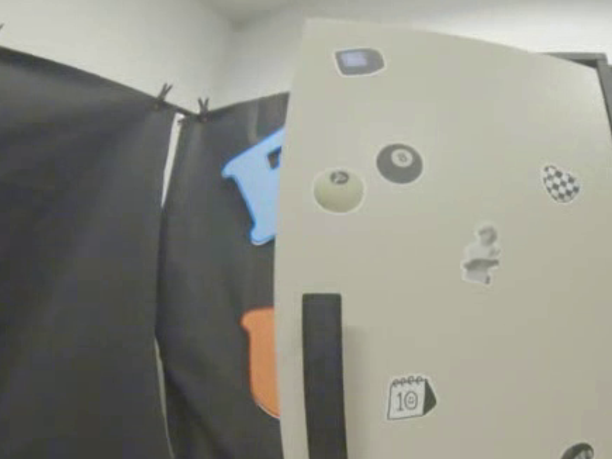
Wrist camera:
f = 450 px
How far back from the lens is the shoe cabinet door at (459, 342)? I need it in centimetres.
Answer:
34.7 cm
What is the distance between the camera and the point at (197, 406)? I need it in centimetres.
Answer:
109.5 cm
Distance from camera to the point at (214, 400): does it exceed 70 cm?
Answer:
yes
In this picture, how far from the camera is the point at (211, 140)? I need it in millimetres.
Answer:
1442 mm
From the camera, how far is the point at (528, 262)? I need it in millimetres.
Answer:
375 mm
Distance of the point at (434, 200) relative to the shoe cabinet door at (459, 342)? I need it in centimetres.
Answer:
14.2 cm
